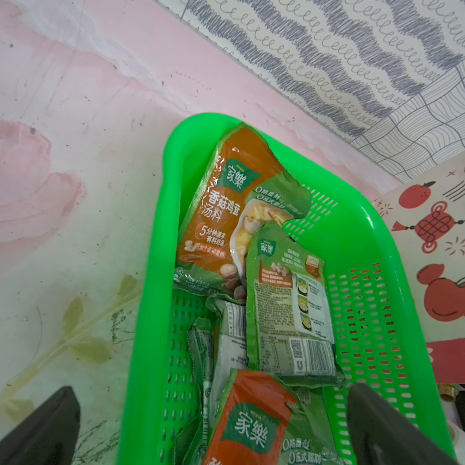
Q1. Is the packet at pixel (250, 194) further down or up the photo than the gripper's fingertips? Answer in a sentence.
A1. In the photo, the packet at pixel (250, 194) appears further up.

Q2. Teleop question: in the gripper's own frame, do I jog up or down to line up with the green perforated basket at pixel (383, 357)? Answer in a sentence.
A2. In the end effector's frame, pointing straight at the green perforated basket at pixel (383, 357) requires the gripper to move down.

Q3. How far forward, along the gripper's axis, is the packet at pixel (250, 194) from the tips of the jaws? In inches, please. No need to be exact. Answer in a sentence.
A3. Projected onto the approach axis, the distance from the fingertips to the packet at pixel (250, 194) comes to 8 inches.

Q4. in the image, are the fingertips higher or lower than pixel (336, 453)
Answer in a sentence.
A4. The fingertips are higher in the image.

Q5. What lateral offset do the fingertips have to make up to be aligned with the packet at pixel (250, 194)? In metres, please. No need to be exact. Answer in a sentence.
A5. The horizontal offset in the image from the tool tip to the packet at pixel (250, 194) is 0.04 metres right.

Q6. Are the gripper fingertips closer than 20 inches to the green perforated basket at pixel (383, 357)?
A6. Yep

